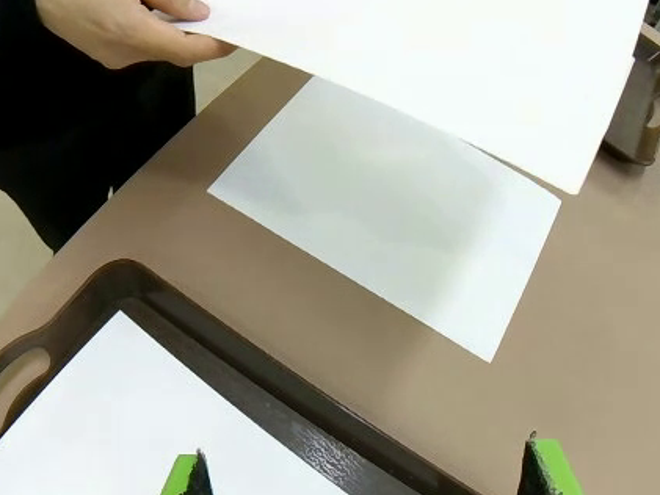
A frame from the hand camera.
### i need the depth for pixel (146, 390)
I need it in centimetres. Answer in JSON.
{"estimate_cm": 41.1}

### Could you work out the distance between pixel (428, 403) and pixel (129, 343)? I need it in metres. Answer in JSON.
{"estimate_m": 0.246}

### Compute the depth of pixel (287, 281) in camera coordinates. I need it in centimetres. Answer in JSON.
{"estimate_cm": 47.8}

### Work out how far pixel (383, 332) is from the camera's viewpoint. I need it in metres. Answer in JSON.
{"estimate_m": 0.469}

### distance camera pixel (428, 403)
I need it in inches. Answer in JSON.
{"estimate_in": 17.5}

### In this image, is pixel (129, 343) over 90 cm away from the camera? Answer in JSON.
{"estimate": false}

